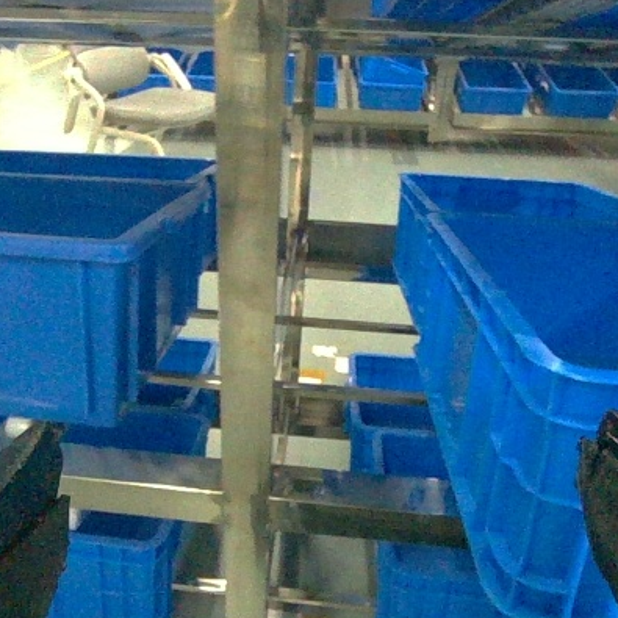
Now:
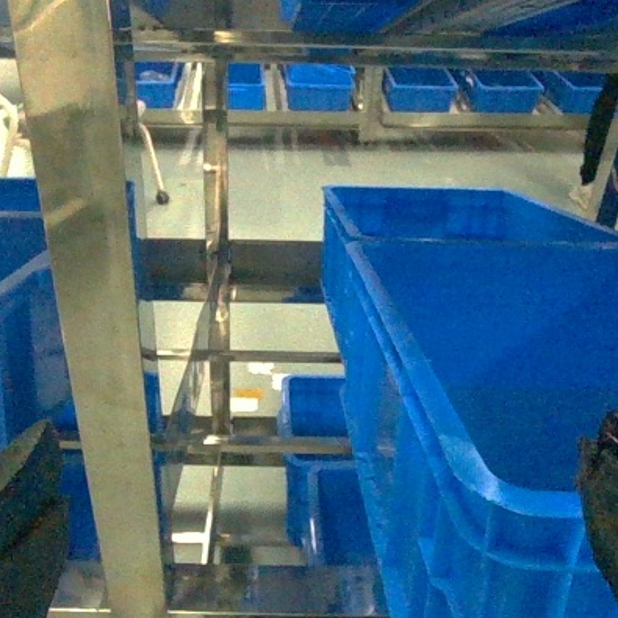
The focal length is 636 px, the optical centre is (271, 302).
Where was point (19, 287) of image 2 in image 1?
[153, 229]
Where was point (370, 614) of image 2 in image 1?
[441, 513]
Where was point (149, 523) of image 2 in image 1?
[264, 417]
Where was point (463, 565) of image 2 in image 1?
[529, 437]
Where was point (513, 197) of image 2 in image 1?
[585, 190]
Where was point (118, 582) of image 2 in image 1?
[232, 466]
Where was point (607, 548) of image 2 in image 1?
on the gripper
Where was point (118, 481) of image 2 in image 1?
[245, 373]
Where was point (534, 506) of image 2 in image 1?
[590, 377]
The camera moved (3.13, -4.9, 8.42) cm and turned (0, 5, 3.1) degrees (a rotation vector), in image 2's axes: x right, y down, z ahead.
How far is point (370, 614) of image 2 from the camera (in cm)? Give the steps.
Same point in image 1: (441, 513)
Lens distortion: small
Corrected for the turn = (441, 513) rotated by (0, -5, -3.1) degrees = (394, 501)
Disparity in y = 501 - 614 = -113 px
Pixels from centre = 501 - 302 = 199 px
Depth = (focal length * move down - pixels from centre * move ahead) / disparity = (636 * (-4.9) - 199 * 8.42) / (-113) = (-3116.4 - 1675.58) / (-113) = -4791.98 / (-113) = 42.4 cm
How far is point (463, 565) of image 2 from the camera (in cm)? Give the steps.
Same point in image 1: (529, 437)
Lens distortion: small
Corrected for the turn = (529, 437) rotated by (0, -5, -3.1) degrees = (473, 421)
Disparity in y = 421 - 565 = -144 px
Pixels from centre = 421 - 302 = 119 px
Depth = (focal length * move down - pixels from centre * move ahead) / disparity = (636 * (-4.9) - 119 * 8.42) / (-144) = (-3116.4 - 1001.98) / (-144) = -4118.38 / (-144) = 28.6 cm
